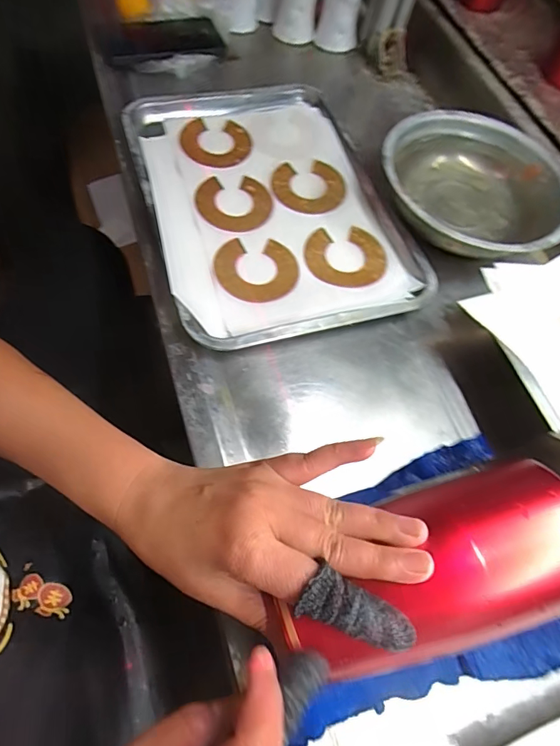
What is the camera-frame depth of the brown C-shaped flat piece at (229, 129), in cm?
53.4
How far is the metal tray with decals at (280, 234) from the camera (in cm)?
47.2
